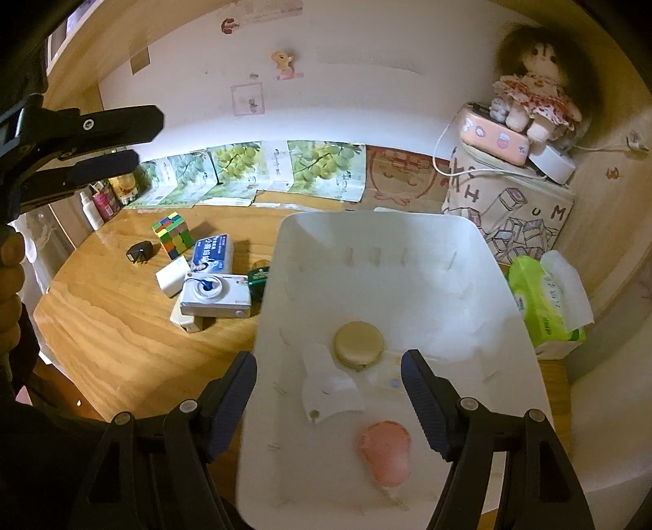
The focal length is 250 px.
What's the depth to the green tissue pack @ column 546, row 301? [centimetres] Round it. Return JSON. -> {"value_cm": 22}
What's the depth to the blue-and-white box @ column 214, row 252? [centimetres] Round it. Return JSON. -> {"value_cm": 33}
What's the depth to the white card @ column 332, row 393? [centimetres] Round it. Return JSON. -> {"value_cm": 23}
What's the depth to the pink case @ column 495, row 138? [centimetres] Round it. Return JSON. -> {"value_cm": 24}
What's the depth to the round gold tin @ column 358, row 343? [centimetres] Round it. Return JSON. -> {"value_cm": 26}
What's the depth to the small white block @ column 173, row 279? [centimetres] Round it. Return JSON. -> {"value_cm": 32}
